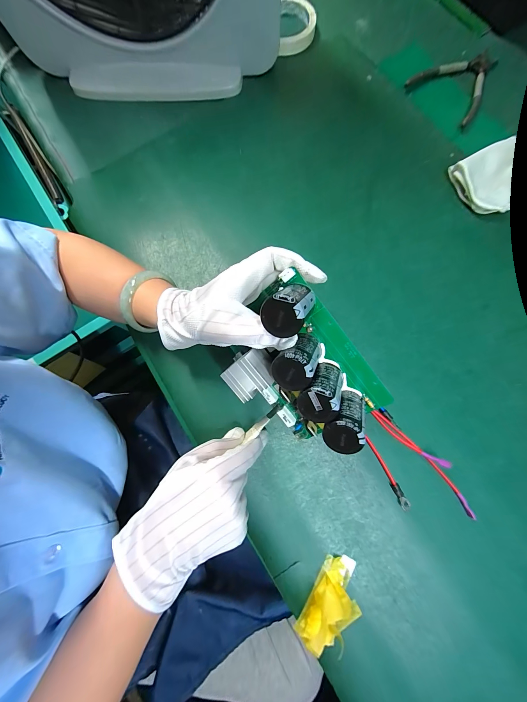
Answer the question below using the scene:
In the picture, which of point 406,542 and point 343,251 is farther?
point 343,251

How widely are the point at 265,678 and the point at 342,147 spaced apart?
77.9 cm

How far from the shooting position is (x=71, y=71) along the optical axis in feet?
1.224

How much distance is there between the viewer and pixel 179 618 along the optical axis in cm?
33.9

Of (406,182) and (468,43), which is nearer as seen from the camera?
(406,182)

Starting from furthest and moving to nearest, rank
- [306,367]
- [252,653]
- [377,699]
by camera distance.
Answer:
[252,653], [377,699], [306,367]

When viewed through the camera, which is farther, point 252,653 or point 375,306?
point 252,653

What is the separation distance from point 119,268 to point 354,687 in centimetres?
47.9

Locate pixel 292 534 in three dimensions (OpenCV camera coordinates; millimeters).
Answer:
(31, 199, 278)

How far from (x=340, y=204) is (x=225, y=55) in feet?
0.867

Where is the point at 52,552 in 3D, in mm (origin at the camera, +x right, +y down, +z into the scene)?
(-175, 167, 213)

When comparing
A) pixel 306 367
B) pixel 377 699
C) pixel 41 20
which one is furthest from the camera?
pixel 41 20

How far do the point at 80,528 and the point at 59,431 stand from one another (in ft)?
0.291

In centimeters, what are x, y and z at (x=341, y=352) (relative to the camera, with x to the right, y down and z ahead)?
(7.4, 0.2, 24.4)

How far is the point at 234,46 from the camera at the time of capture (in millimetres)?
353

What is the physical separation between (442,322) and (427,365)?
0.059 metres

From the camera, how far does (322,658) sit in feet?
0.839

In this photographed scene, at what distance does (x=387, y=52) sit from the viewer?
399 millimetres

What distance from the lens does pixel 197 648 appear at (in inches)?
13.25

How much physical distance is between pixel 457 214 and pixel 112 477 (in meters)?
0.541

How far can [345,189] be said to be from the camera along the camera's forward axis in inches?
14.12

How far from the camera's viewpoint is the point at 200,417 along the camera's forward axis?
0.998 feet

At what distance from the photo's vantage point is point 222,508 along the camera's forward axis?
200 mm
